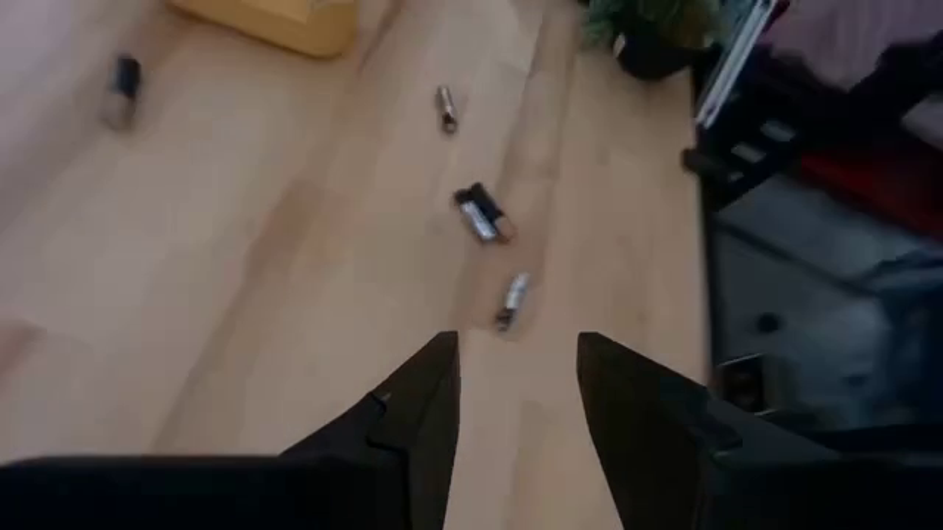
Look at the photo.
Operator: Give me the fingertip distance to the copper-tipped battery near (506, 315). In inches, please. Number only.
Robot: 8.2
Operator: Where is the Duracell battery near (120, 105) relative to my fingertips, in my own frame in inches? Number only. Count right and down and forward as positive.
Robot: -9.0, -2.0, 8.3
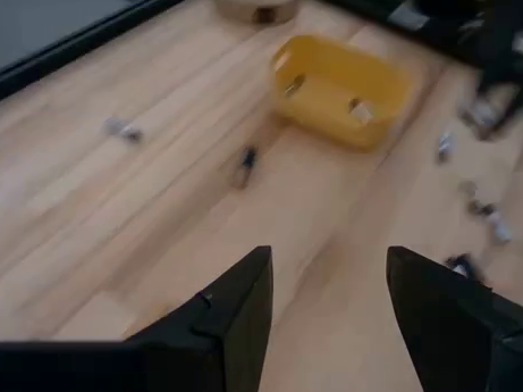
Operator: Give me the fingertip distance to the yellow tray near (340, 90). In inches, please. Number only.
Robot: 15.8
